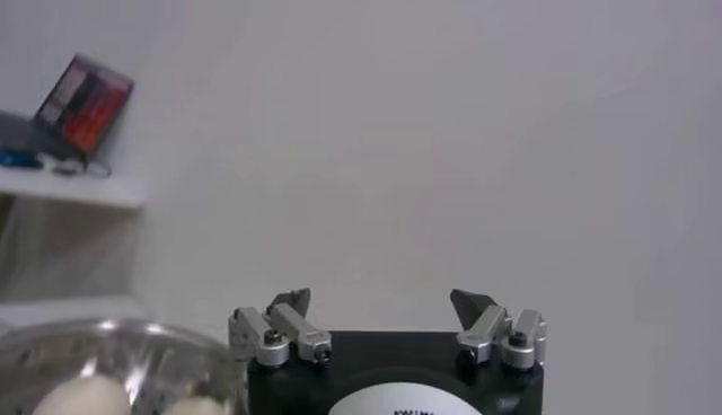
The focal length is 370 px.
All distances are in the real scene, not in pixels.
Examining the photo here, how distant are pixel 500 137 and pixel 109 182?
894mm

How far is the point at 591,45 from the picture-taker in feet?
1.599

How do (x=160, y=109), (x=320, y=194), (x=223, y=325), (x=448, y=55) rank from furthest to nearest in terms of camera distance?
(x=160, y=109) → (x=223, y=325) → (x=320, y=194) → (x=448, y=55)

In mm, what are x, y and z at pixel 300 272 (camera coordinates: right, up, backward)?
(-113, -110, -644)

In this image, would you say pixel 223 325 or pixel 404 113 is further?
pixel 223 325

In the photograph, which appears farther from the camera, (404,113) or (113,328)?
(404,113)

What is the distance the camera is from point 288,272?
25.88 inches

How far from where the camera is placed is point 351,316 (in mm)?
596

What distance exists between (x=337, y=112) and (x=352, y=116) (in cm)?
3.1

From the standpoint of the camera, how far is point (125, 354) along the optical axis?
1.450 feet

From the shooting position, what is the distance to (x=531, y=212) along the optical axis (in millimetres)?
494

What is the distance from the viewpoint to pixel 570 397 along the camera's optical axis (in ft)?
1.516

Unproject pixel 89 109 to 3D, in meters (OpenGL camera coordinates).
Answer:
(-0.724, 0.260, -0.961)

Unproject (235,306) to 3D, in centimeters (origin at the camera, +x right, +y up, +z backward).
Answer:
(-25.5, -19.0, -72.3)

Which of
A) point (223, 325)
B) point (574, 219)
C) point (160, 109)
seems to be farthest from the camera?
point (160, 109)

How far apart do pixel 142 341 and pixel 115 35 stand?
89.1 cm

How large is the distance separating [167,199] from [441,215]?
25.35 inches

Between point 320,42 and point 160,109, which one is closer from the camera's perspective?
point 320,42

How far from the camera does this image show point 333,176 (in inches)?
24.35

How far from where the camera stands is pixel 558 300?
475 mm

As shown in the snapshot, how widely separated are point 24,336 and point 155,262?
0.515 metres

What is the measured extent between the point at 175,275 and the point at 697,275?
90.7 cm

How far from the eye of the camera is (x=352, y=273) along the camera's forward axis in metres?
0.591
